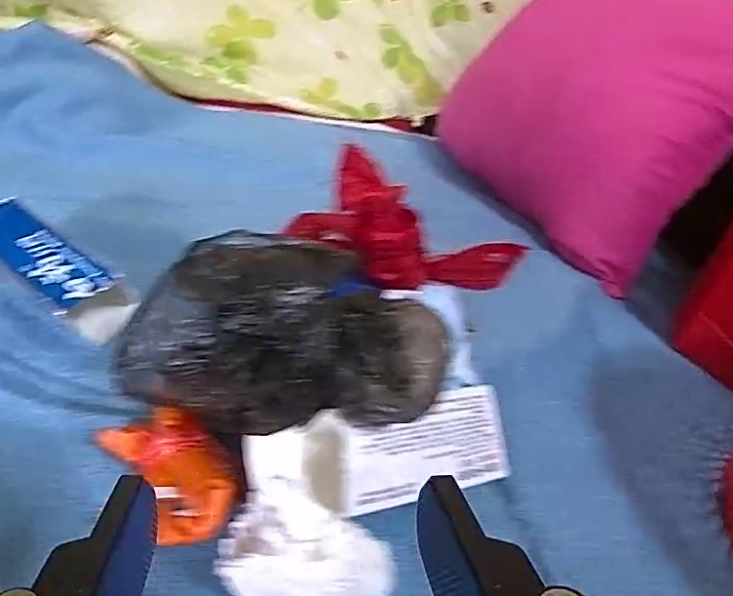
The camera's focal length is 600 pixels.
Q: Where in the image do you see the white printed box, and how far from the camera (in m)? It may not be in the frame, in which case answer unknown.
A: (x=431, y=448), 0.240 meters
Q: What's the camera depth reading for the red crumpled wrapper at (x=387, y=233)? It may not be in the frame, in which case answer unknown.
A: The distance from the camera to the red crumpled wrapper at (x=387, y=233) is 0.290 meters.
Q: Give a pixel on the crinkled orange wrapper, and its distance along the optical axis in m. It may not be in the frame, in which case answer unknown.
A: (x=182, y=467), 0.217 meters
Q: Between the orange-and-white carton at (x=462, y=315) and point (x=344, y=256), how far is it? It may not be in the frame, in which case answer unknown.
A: unknown
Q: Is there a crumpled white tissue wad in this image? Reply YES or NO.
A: YES
